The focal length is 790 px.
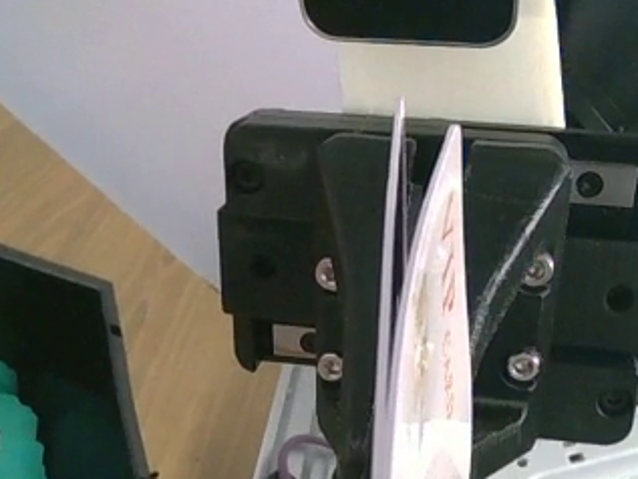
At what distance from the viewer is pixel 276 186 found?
0.172 m

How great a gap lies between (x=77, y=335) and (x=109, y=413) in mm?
57

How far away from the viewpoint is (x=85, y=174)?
69.2cm

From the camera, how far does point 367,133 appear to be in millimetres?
164

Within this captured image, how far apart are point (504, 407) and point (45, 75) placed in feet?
1.919

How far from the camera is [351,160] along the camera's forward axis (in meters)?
0.150

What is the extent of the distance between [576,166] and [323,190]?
5.9 cm

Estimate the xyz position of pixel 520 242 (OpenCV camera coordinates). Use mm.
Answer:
(35, 1, 134)

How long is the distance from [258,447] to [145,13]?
13.29 inches

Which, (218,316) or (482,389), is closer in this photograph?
(482,389)

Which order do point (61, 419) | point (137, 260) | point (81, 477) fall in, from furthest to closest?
1. point (137, 260)
2. point (61, 419)
3. point (81, 477)

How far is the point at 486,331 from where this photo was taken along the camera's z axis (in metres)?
0.126

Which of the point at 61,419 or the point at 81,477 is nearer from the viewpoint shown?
the point at 81,477

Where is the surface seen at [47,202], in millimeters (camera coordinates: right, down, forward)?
(-191, -25, 583)

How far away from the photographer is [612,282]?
0.172 metres

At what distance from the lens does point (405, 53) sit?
171 millimetres

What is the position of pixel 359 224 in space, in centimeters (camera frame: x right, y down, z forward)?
(0.7, -0.2, 13.6)

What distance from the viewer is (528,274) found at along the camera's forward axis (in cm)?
15.1

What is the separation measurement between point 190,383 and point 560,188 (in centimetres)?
45.8

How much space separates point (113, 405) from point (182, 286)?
25.2cm

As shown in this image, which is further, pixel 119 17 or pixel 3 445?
pixel 119 17

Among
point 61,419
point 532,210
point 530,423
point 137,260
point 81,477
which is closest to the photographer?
point 532,210

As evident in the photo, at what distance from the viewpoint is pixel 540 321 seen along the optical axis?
0.506 ft
